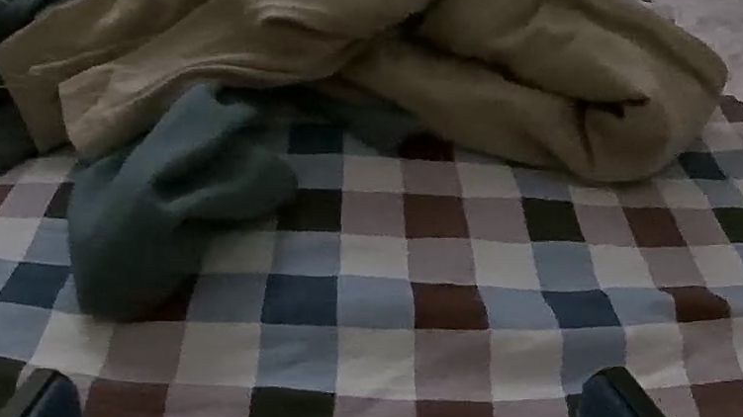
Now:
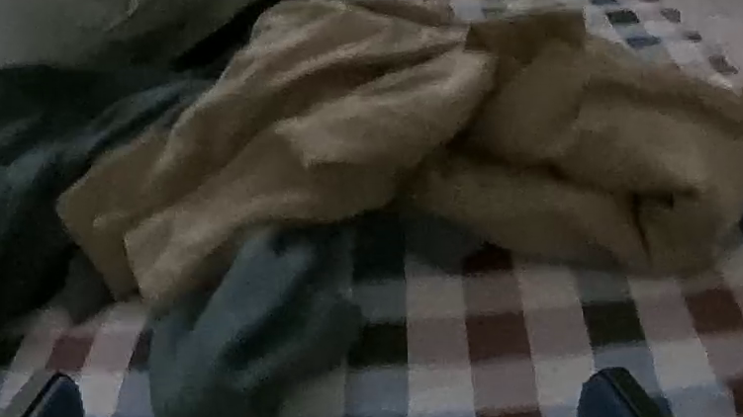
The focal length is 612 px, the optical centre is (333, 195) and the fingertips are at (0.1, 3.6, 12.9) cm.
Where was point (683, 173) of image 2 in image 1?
[635, 81]
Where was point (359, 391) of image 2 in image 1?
[288, 251]
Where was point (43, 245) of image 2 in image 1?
out of view
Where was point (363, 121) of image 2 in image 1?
out of view
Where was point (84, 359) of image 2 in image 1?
out of view
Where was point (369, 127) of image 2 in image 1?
out of view
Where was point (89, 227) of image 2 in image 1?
[24, 75]
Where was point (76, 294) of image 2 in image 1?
out of view
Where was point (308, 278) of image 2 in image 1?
[246, 132]
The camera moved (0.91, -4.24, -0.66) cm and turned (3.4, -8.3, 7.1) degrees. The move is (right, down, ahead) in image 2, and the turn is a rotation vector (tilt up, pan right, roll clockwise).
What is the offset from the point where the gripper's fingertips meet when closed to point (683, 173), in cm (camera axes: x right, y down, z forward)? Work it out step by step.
In image 1: (635, 81)
Lens distortion: too large to triangulate
Depth ≈ 22.6 cm
Right of the camera ≈ 14.7 cm
Down from the camera ≈ -0.9 cm
Offset = (right, down, depth) - fingertips = (14.7, -0.9, 22.6) - (0.1, 3.6, 12.9) = (14.6, -4.5, 9.7) cm
Is that point where the fingertips would close? no
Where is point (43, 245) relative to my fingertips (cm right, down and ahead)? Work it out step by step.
In image 1: out of view, so can't triangulate
Depth ≈ 30.2 cm
Right of the camera ≈ -15.6 cm
Down from the camera ≈ 2.7 cm
Offset = (right, down, depth) - fingertips = (-15.6, 2.7, 30.2) - (0.1, 3.6, 12.9) = (-15.7, -0.9, 17.3) cm
Is that point where the fingertips would close? no
